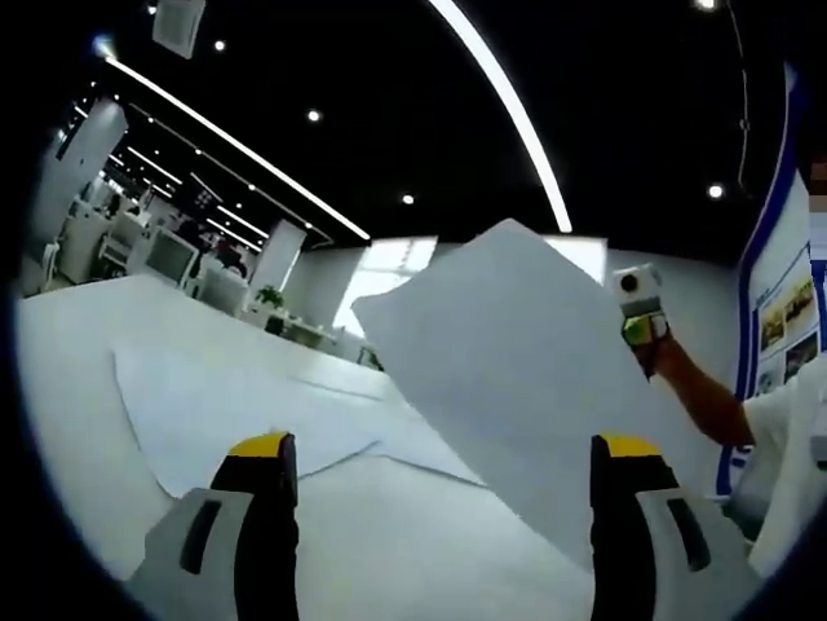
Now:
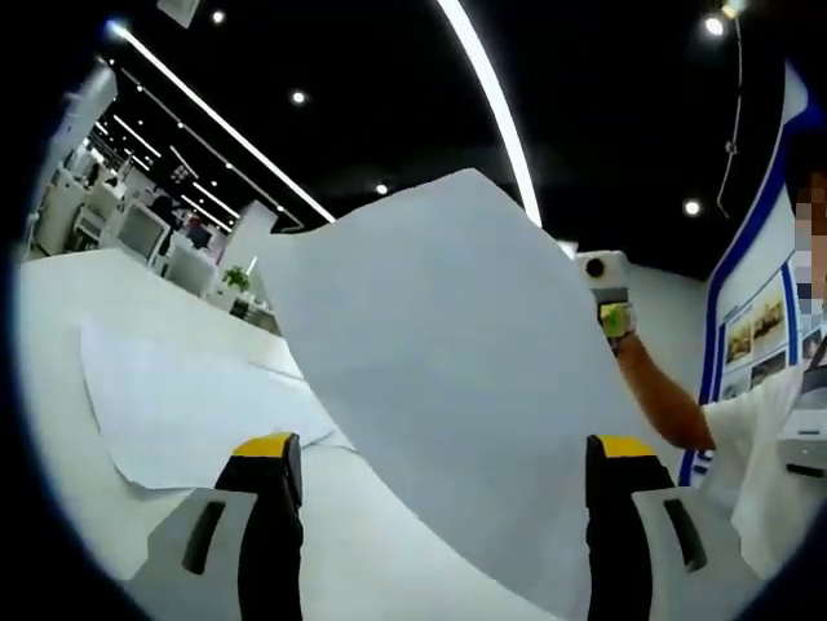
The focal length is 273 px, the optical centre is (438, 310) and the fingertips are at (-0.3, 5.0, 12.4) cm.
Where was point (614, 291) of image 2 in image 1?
[646, 302]
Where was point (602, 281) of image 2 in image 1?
[636, 294]
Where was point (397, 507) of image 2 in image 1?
[438, 506]
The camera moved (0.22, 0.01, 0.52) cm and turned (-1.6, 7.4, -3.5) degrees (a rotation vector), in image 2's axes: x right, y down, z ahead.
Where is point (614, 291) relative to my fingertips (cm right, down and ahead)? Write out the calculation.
In image 1: (646, 302)
Lens distortion: too large to triangulate
Depth ≈ 26.6 cm
Right of the camera ≈ 20.3 cm
Down from the camera ≈ -2.2 cm
Offset = (right, down, depth) − fingertips = (20.3, -2.2, 26.6) − (-0.3, 5.0, 12.4) = (20.6, -7.2, 14.2) cm
If I closed now, would that point be between the fingertips? no
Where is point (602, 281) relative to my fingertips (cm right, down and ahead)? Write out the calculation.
In image 1: (636, 294)
Lens distortion: too large to triangulate
Depth ≈ 26.9 cm
Right of the camera ≈ 18.8 cm
Down from the camera ≈ -3.3 cm
Offset = (right, down, depth) − fingertips = (18.8, -3.3, 26.9) − (-0.3, 5.0, 12.4) = (19.1, -8.3, 14.5) cm
If I closed now, would that point be between the fingertips? no
